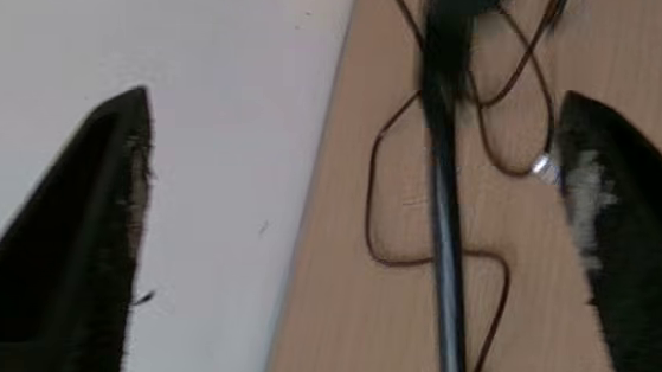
Please tell me the depth of pixel (x=20, y=97) as seen from the camera.
48.4 centimeters
Estimate how far from the lens pixel (x=51, y=87) is.
49.7 centimeters
What is the distance between the camera and pixel (x=535, y=342)?
44.0 centimeters
Could you estimate how far pixel (x=251, y=24) is from the camera?
60.2 centimeters
Straight-line distance, pixel (x=251, y=24) to pixel (x=166, y=74)?
8.9 centimeters
If you stretched a string from pixel (x=120, y=49) straight to pixel (x=535, y=342), how long would it be?
33.2 centimeters
Straight-line distance, pixel (x=51, y=87) to pixel (x=185, y=76)?
10.2 centimeters
